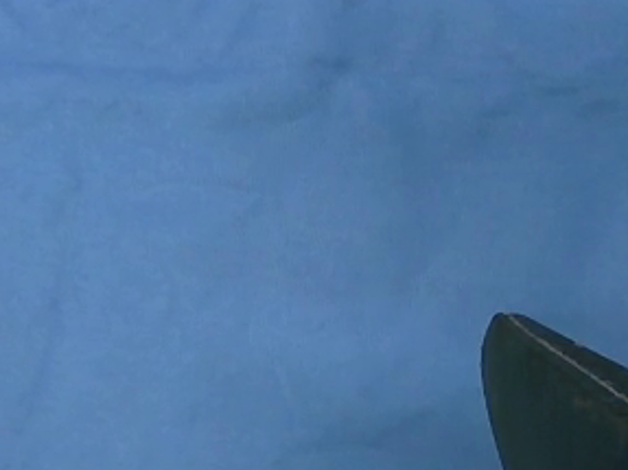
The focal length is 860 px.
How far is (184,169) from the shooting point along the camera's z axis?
0.305 meters

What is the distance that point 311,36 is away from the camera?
0.992 feet

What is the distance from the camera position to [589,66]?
0.294 metres

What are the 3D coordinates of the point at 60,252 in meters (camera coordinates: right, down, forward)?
(-0.093, 0.006, 0.309)

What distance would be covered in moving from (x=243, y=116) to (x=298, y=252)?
0.052m

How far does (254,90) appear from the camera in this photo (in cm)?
30.4

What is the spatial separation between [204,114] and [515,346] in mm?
194

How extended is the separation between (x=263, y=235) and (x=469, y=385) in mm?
85

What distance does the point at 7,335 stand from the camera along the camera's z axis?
1.017 ft

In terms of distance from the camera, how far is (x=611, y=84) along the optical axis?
11.54 inches

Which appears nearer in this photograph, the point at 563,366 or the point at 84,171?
the point at 563,366

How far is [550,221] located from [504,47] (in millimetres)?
61

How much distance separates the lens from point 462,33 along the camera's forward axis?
0.977 feet

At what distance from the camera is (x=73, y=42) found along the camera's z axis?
311 millimetres

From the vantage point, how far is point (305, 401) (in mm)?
299

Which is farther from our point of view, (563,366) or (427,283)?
(427,283)

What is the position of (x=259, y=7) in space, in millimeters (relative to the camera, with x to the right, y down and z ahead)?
(-20, -81, 304)

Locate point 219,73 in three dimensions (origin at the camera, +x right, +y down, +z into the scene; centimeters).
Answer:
(-3.4, -5.8, 30.5)

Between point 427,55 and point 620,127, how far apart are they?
0.067 meters

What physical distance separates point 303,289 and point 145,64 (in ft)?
0.326
